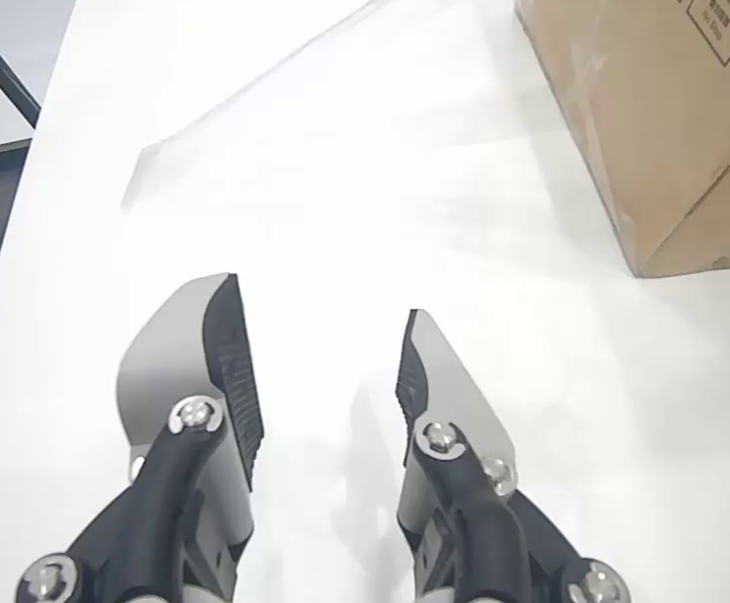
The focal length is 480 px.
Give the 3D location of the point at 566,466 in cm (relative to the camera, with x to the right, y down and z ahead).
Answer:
(9.0, 7.4, 21.5)

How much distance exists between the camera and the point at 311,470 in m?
0.22

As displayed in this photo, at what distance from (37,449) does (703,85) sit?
341 millimetres

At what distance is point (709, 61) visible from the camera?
0.18 meters

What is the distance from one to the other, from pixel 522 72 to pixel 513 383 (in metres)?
0.22

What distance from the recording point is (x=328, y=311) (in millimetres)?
256

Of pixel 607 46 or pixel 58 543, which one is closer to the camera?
pixel 58 543

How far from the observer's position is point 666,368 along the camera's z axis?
0.768 feet

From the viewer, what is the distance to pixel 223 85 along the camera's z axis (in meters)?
0.34

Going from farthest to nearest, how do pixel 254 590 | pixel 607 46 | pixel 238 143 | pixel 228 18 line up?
1. pixel 228 18
2. pixel 238 143
3. pixel 607 46
4. pixel 254 590

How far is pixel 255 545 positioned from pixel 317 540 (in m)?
0.03

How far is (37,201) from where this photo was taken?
30.0 centimetres

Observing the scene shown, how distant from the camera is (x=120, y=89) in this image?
1.143 feet

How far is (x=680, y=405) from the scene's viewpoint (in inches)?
8.89

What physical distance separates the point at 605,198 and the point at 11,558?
36.0 cm

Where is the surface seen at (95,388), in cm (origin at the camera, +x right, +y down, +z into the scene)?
(-14.5, 4.7, 23.8)

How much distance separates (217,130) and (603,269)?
25.6cm

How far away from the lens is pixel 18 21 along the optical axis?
1.47m

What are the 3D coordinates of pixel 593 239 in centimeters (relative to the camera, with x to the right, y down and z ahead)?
(12.3, -3.4, 26.9)

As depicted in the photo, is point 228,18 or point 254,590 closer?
point 254,590

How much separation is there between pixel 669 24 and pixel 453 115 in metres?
0.13

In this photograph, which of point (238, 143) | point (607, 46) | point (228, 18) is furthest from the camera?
point (228, 18)
